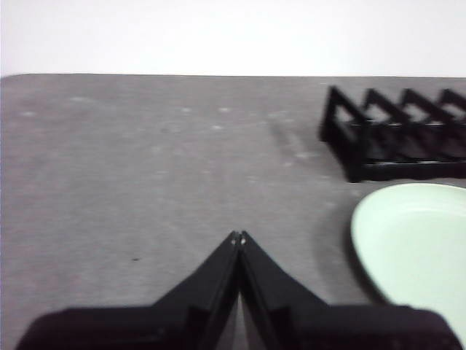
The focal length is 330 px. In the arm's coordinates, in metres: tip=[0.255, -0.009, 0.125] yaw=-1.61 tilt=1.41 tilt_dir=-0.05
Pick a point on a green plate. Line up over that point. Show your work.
Green plate: pixel (419, 251)
Going straight down, the gripper lands: below the image
Gap right in the image: about 0.166 m
Gap up in the image: about 0.117 m
Image right, in the arm's axes = (cos(yaw), sin(yaw)) = (cos(-1.61), sin(-1.61)) = (-0.039, -0.999)
Image up, in the arm's axes = (-sin(yaw), cos(yaw)) = (0.999, -0.039)
Move = gap right * image right + gap up * image up = 0.166 * (-0.039, -0.999) + 0.117 * (0.999, -0.039) = (0.110, -0.170) m
Target = tip + move = (0.255, -0.009) + (0.110, -0.170) = (0.365, -0.179) m
Length of the move = sqrt(0.110^2 + (-0.170)^2) = 0.202 m
Lined up before the move (within 0.02 m)? 0.202 >= 0.02, so no
